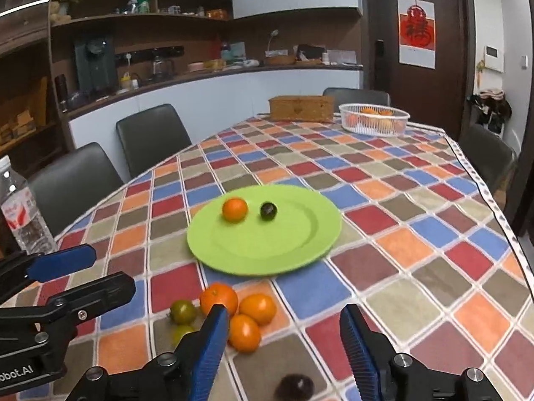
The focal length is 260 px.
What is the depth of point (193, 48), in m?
1.668
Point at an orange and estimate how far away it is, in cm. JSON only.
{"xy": [244, 330], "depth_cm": 22.0}
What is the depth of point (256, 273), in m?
0.288
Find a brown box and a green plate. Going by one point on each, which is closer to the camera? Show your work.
Brown box: at (286, 107), depth ≈ 95.6 cm
Green plate: at (305, 227), depth ≈ 37.5 cm
Comparison: 37.5 < 95.6
Closer: green plate
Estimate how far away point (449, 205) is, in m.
0.422
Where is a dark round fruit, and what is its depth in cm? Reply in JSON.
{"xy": [267, 212], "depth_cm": 38.8}
